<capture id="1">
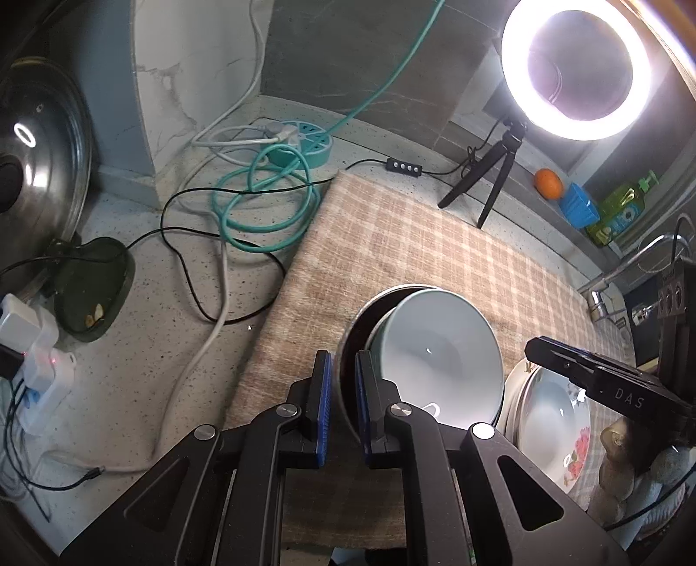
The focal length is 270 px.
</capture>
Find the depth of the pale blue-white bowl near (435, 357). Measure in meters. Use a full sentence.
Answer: The camera sees the pale blue-white bowl near (435, 357) at a depth of 0.165 metres.
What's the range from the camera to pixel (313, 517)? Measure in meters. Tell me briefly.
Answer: Along the camera's viewing axis, pixel (313, 517) is 0.164 metres out.
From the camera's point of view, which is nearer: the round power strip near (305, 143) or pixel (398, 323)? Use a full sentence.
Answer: Of the round power strip near (305, 143) and pixel (398, 323), the shallower in depth is pixel (398, 323).
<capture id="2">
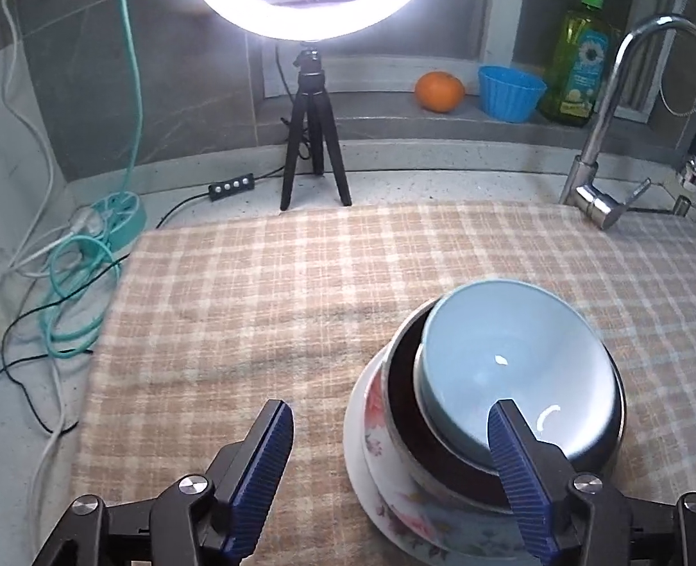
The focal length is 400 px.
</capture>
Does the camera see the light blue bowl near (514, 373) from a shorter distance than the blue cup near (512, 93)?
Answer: yes
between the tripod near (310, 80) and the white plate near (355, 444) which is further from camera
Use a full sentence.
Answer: Of the tripod near (310, 80) and the white plate near (355, 444), the one with the larger depth is the tripod.
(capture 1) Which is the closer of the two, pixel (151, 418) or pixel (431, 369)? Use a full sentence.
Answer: The nearer to the camera, of pixel (151, 418) and pixel (431, 369), is pixel (431, 369).
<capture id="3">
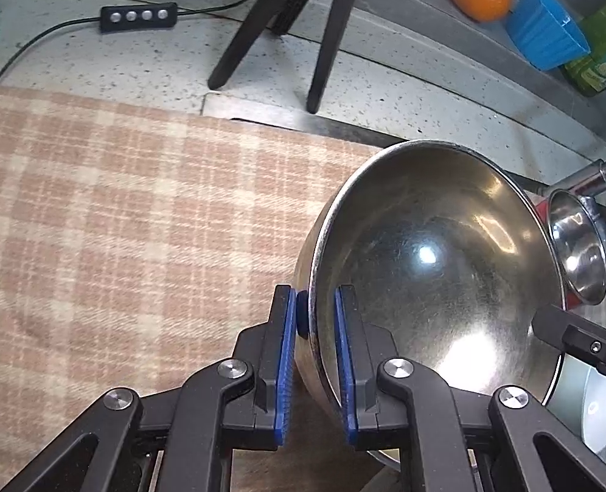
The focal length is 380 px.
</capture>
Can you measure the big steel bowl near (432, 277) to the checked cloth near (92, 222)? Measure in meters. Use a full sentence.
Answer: The big steel bowl near (432, 277) and the checked cloth near (92, 222) sit about 0.180 metres from each other.
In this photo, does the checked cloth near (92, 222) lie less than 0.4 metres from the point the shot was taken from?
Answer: yes
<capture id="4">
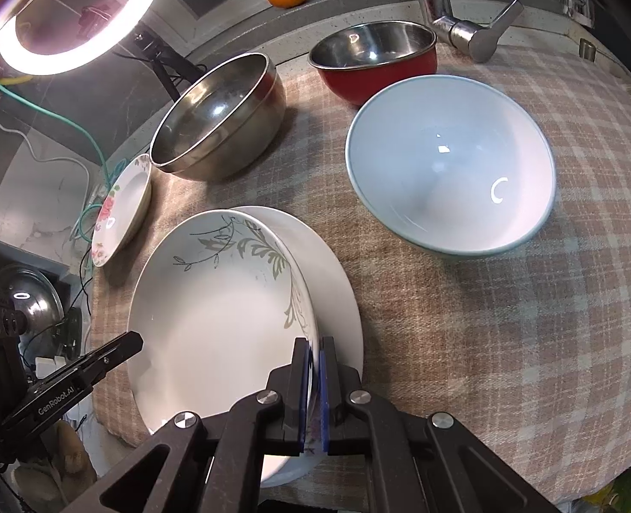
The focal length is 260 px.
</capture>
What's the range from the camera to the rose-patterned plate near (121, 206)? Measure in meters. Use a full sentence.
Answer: In camera coordinates, the rose-patterned plate near (121, 206) has a depth of 0.343 metres.
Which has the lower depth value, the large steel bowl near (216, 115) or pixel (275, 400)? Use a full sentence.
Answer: From the camera's viewpoint, the closer of the large steel bowl near (216, 115) and pixel (275, 400) is pixel (275, 400).
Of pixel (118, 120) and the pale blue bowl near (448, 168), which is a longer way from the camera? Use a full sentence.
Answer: Ranking pixel (118, 120) and the pale blue bowl near (448, 168) by depth, the farther comes out as pixel (118, 120).
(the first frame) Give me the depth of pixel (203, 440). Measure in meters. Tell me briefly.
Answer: The distance from the camera to pixel (203, 440) is 0.061 metres.
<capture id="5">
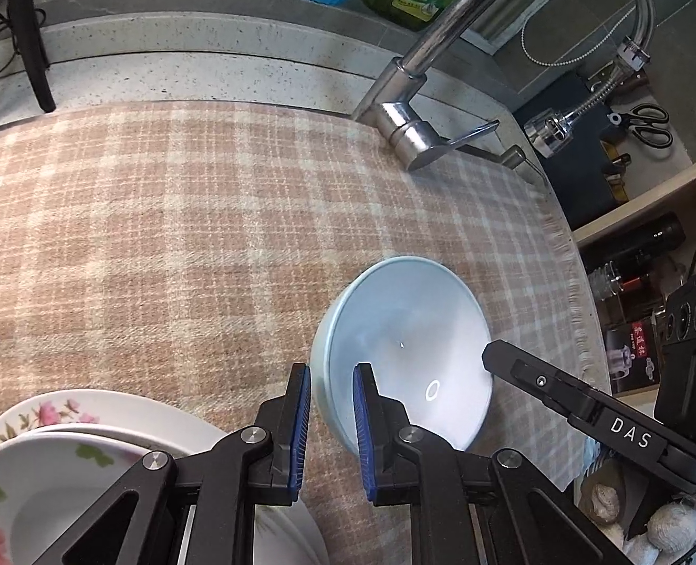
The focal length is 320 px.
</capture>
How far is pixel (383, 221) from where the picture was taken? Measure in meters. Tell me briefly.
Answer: The distance between the lens and pixel (383, 221) is 0.246 metres.
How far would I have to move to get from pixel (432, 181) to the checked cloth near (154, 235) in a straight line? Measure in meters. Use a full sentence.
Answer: Going straight from pixel (432, 181) to the checked cloth near (154, 235) covers 0.249 metres.
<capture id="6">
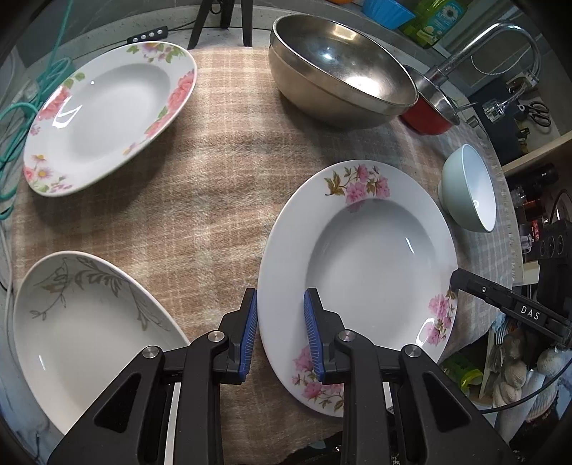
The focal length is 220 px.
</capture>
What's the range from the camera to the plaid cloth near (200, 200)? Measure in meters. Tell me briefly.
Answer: The depth of the plaid cloth near (200, 200) is 0.145 metres.
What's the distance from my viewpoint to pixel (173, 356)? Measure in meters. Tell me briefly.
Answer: Looking through the camera, pixel (173, 356) is about 0.069 metres away.
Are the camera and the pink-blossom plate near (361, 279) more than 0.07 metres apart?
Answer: yes
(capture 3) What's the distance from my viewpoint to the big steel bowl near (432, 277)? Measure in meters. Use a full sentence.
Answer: The distance between the lens and the big steel bowl near (432, 277) is 0.174 metres.
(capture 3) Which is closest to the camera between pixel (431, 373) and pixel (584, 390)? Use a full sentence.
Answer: Looking at pixel (431, 373) and pixel (584, 390), the camera sits closer to pixel (431, 373).
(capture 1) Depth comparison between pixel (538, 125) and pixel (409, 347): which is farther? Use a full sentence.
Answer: Measured from the camera, the farther of pixel (538, 125) and pixel (409, 347) is pixel (538, 125).
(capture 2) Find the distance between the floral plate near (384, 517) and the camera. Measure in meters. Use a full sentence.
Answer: The z-distance from the camera to the floral plate near (384, 517) is 0.212 metres.
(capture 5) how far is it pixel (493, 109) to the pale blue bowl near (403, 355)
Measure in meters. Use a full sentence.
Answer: The distance of pixel (493, 109) from the pale blue bowl near (403, 355) is about 0.536 metres.
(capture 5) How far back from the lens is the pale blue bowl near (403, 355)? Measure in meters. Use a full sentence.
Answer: From the lens, the pale blue bowl near (403, 355) is about 0.166 metres away.
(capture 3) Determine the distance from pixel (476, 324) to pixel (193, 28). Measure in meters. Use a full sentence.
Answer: The real-world distance between pixel (476, 324) and pixel (193, 28) is approximately 0.318 metres.
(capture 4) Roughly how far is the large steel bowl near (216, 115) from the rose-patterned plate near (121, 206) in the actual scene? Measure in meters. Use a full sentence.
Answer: The large steel bowl near (216, 115) and the rose-patterned plate near (121, 206) are 0.241 metres apart.
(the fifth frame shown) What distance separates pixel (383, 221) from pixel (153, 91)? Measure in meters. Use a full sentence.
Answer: Measured in 3D, the distance from pixel (383, 221) to pixel (153, 91) is 0.251 metres.
